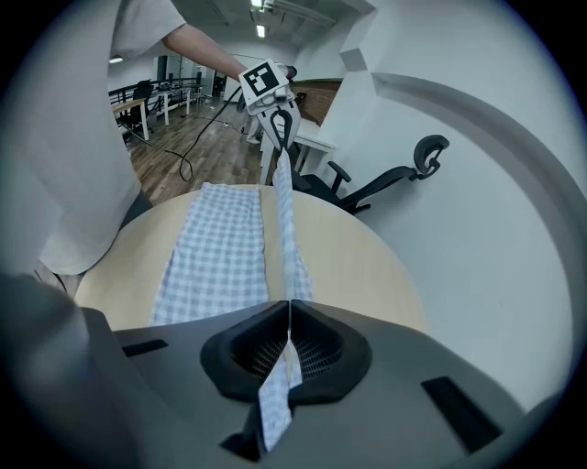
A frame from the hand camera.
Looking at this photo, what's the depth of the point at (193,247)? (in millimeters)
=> The point at (193,247) appears at a camera distance of 249 millimeters.
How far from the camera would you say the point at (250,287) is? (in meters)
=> The point at (250,287) sits 0.244 meters from the camera.
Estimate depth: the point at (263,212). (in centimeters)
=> Looking through the camera, the point at (263,212) is about 36.6 centimeters away.
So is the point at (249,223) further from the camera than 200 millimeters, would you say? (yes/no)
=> yes
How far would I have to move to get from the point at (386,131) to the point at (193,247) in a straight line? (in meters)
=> distance from the point at (386,131) to the point at (193,247) is roughly 1.304 meters
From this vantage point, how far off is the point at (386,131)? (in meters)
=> Looking through the camera, the point at (386,131) is about 0.770 meters away.
